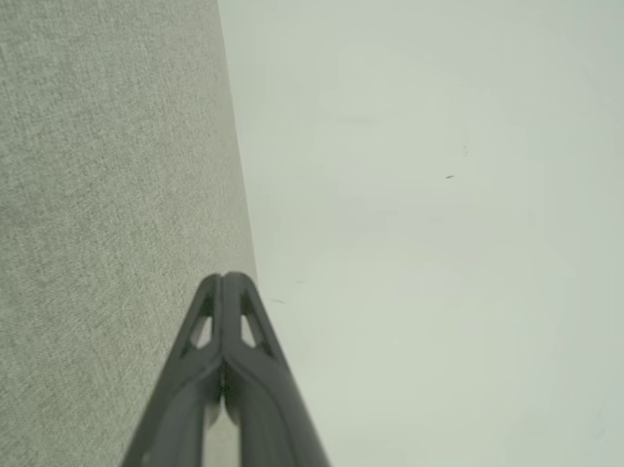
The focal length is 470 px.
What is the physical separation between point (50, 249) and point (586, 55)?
610mm

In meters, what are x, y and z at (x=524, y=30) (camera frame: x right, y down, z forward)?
(0.222, -0.214, 0.562)

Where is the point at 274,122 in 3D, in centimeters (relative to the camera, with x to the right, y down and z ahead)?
(-4.7, -13.3, 58.3)

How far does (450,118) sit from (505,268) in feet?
0.717

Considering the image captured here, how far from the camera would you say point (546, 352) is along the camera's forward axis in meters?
0.724

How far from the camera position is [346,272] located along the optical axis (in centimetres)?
66.8

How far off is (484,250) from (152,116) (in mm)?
547

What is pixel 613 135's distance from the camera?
612 millimetres

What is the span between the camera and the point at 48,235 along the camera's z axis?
133mm

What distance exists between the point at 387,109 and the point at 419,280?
0.771 feet

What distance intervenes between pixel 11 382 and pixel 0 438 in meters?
0.016

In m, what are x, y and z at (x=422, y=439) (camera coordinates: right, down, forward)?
(0.181, 0.344, 0.789)

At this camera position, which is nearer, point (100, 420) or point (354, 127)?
point (100, 420)

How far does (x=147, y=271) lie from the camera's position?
7.56 inches

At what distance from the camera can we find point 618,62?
1.905 ft

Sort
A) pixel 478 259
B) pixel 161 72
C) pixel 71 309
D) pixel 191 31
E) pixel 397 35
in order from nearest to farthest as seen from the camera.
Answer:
pixel 71 309 → pixel 161 72 → pixel 191 31 → pixel 397 35 → pixel 478 259

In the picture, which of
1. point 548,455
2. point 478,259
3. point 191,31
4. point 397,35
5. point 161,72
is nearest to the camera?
point 161,72

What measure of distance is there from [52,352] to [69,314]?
14 mm

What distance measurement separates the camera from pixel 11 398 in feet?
0.383

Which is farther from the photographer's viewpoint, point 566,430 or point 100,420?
point 566,430

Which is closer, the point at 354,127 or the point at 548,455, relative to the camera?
the point at 354,127

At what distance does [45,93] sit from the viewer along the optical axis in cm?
13.5

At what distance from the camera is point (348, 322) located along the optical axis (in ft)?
2.303
